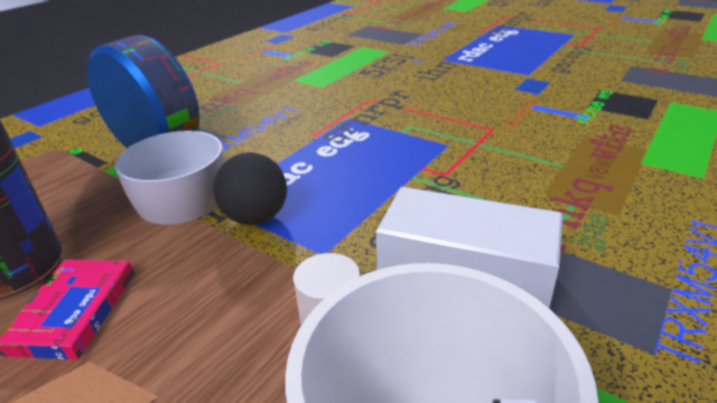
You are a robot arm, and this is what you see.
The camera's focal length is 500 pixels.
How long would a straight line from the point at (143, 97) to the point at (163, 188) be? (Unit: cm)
7.9 cm

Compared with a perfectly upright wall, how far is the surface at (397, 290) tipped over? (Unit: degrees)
9°

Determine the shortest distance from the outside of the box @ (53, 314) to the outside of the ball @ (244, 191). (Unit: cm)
5.4 cm

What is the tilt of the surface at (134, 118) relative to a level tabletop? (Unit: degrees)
90°

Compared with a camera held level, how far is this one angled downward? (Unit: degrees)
34°

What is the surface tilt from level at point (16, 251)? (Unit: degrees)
90°

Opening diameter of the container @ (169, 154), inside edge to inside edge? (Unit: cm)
6.1 cm

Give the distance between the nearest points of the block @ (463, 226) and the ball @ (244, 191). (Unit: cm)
6.9 cm

